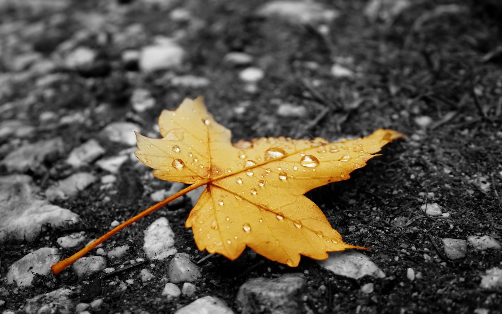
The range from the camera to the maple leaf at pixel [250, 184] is 145 millimeters.
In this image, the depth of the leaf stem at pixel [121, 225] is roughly 142 millimeters.
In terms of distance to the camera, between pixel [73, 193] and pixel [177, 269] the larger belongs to pixel [73, 193].
